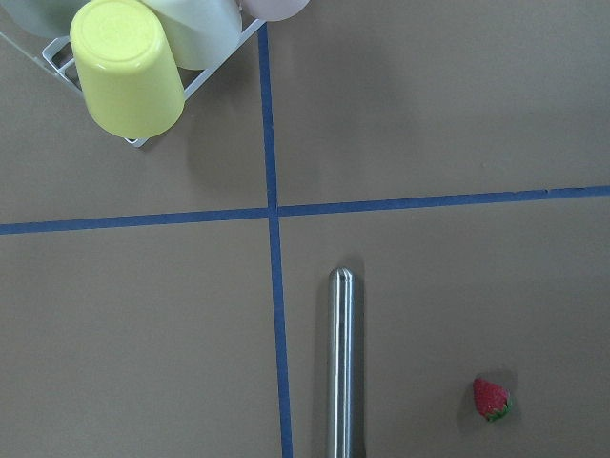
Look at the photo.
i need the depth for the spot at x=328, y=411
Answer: Depth: 40.3 cm.
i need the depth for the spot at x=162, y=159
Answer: Depth: 43.4 cm.
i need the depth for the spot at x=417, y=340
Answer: Depth: 41.8 cm.
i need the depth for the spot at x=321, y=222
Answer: Depth: 42.8 cm.
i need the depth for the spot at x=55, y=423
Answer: Depth: 41.6 cm.
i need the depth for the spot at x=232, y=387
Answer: Depth: 41.7 cm.
